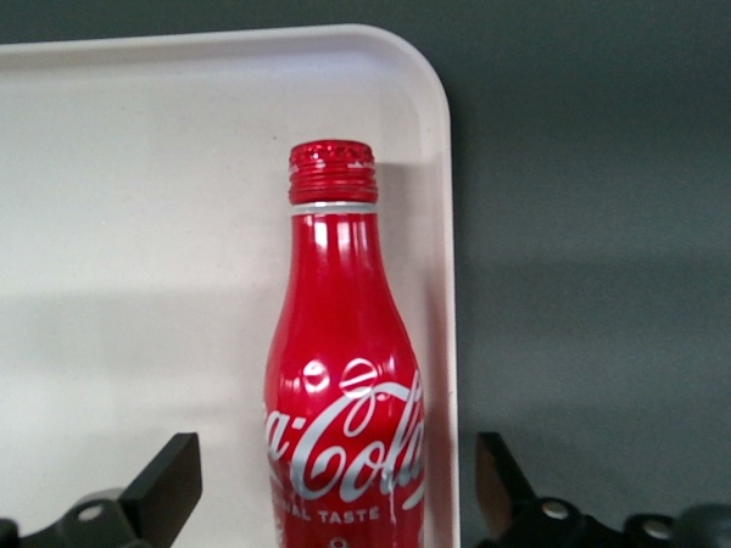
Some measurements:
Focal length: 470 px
Operator: Depth reading at the coke bottle?
Robot: around 5.3 inches
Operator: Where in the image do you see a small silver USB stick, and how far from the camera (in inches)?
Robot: I don't see the small silver USB stick anywhere in the frame.
